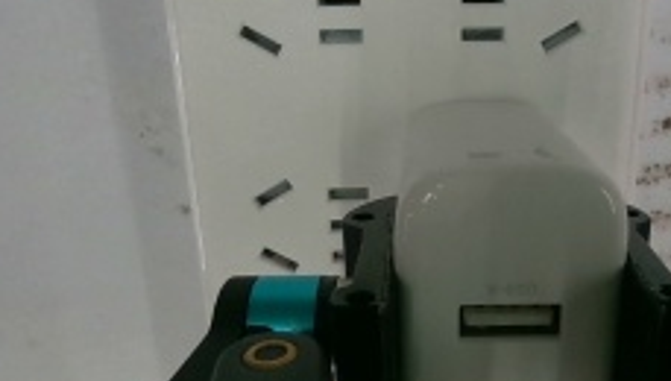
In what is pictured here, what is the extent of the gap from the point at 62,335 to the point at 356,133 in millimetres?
102

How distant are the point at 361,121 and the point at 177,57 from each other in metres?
0.04

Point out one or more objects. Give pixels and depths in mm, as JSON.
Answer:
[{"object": "strip", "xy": [402, 13], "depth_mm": 112}, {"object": "white USB charger", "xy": [508, 335], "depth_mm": 80}]

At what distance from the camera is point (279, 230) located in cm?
12.7

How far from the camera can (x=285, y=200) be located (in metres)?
0.12

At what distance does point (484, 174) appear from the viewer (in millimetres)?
74

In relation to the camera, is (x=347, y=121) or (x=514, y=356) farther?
(x=347, y=121)

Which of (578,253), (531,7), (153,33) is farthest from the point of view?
(153,33)

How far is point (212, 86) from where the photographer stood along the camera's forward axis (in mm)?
120

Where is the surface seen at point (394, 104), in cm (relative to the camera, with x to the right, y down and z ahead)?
(1.1, -1.6, 11.7)

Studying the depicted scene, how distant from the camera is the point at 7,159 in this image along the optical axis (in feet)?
0.52

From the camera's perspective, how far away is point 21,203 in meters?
0.16

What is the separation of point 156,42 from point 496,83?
7.6 cm

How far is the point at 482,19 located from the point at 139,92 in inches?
3.15

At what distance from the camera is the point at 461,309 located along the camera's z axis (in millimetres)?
79

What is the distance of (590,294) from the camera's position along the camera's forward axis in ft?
0.26

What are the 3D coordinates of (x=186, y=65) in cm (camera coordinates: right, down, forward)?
(-2.6, -2.2, 11.9)

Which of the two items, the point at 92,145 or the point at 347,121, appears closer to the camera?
the point at 347,121
